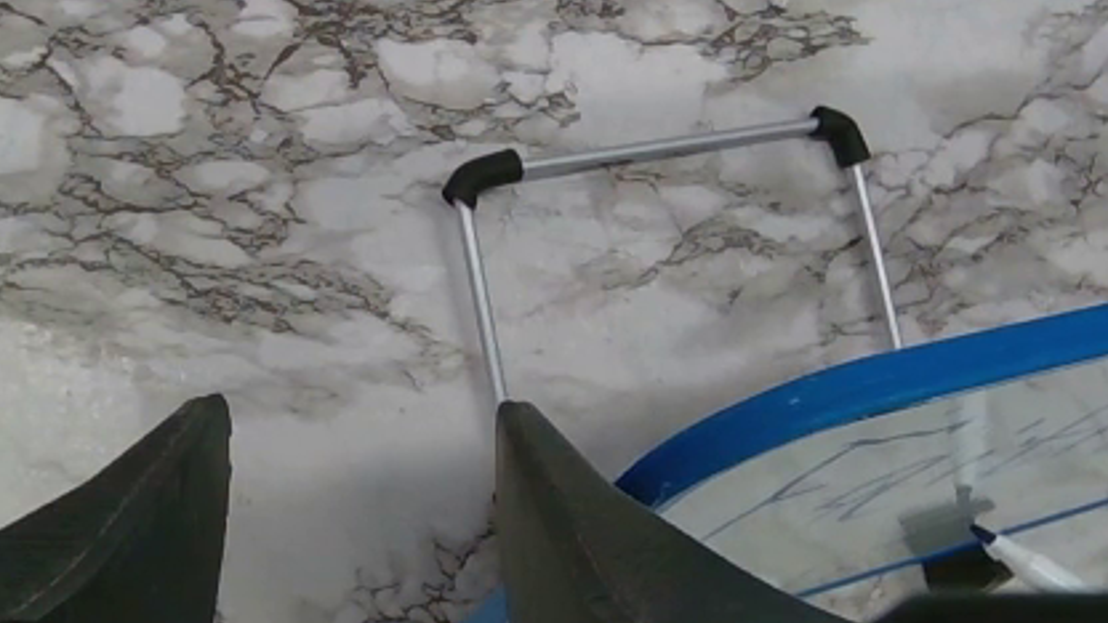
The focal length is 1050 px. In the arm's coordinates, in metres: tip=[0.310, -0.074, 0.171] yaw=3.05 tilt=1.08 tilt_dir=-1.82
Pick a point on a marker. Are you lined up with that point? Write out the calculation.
Marker: pixel (1029, 565)
Where the gripper would land, going straight down: (230, 456)
Offset right in the picture ~ 0.263 m
Offset up in the picture ~ -0.035 m
Picture right, in the arm's axes = (cos(yaw), sin(yaw)) = (cos(3.05), sin(3.05)) = (-0.996, 0.091)
Picture up, in the arm's axes = (-sin(yaw), cos(yaw)) = (-0.091, -0.996)
Move = offset right * picture right + offset up * picture up = 0.263 * (-0.996, 0.091) + (-0.035) * (-0.091, -0.996) = (-0.259, 0.059) m
Target = tip + move = (0.310, -0.074) + (-0.259, 0.059) = (0.051, -0.015) m
Distance to move = sqrt((-0.259)**2 + 0.059**2) = 0.266 m
Lined up (within 0.02 m)? 0.266 >= 0.02, so no
